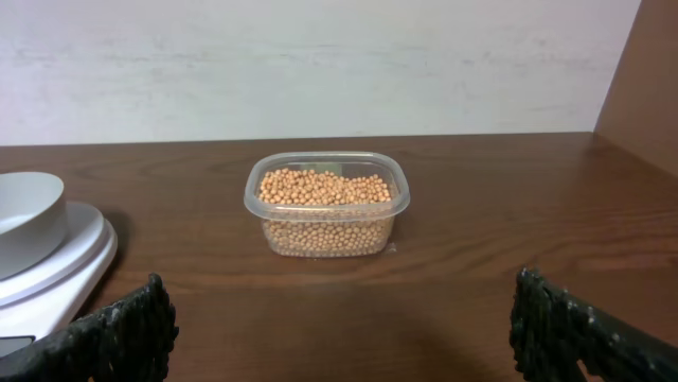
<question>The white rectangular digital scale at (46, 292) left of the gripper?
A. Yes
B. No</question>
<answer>A.</answer>
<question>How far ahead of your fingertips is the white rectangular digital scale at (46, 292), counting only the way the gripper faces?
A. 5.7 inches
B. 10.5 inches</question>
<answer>A.</answer>
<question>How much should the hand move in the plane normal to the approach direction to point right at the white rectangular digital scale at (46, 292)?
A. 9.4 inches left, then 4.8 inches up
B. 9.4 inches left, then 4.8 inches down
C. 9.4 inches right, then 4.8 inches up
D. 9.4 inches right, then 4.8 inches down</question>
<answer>B.</answer>
